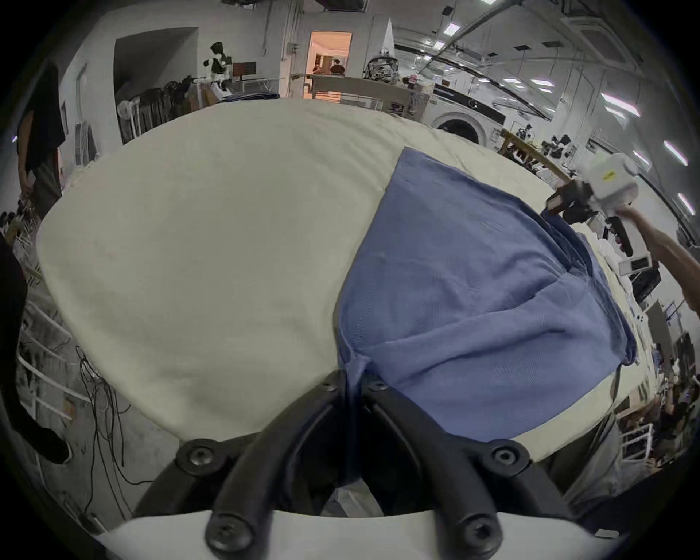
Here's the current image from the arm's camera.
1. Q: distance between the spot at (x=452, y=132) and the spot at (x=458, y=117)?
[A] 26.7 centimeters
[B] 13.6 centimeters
B
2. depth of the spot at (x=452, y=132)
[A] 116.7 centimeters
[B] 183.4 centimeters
A
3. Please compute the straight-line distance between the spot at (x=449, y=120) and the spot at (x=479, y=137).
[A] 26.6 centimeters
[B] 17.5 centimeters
A
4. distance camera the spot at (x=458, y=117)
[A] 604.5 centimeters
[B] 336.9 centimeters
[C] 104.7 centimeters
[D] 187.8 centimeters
C
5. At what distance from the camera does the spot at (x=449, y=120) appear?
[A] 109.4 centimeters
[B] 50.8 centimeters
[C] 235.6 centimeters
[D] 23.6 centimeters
A
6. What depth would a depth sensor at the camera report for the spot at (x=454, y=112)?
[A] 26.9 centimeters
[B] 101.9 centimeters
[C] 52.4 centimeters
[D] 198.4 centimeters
B
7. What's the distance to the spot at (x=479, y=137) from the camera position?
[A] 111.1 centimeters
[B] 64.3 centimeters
A
